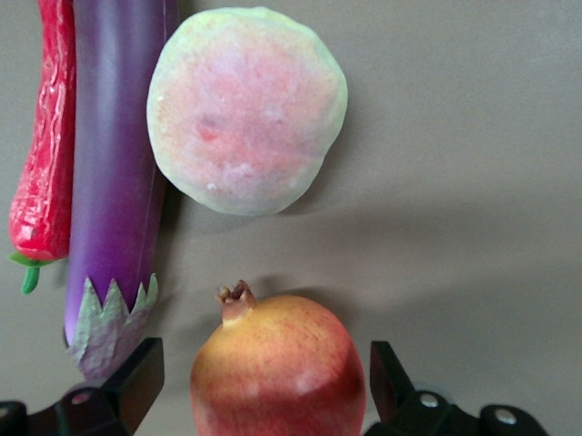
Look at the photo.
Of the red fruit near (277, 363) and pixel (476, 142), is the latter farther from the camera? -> Yes
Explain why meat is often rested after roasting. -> Resting lets the juices settle back into the meat so fewer run out when it is sliced.
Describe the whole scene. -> Several pieces of produce, which may be artificial, lie on a plain grayish-beige surface. A wrinkled red chili pepper and a long purple eggplant are on the left, with a round pale green and pink item beside them and a reddish-yellow pomegranate below. Two black gripper fingers reach in from the bottom corners.
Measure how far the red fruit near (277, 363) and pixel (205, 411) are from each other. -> Approx. 0.033 metres
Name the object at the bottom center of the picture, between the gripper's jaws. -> A pomegranate.
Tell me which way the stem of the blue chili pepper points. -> The chili pepper is red, and its stem points down.
